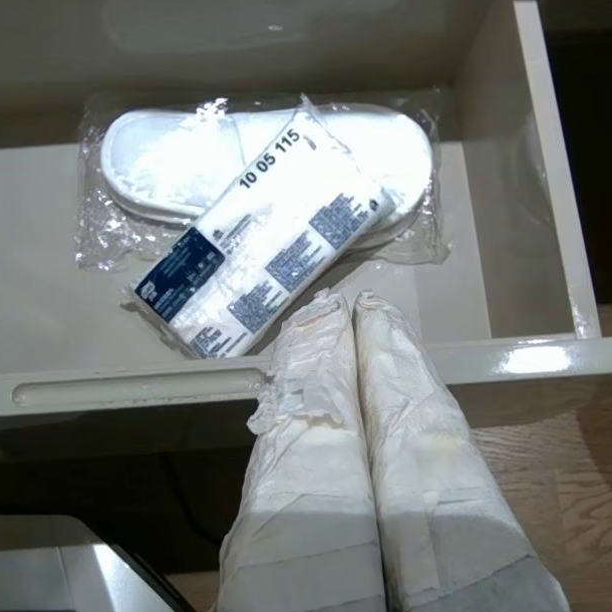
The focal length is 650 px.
Prompt: What's the actual width across the white tissue pack at x=303, y=203?
A: 4 cm
B: 9 cm
Response: B

Prompt: I'm curious how long the white tissue pack at x=303, y=203 is.
A: 19 cm
B: 27 cm
C: 14 cm
Response: A

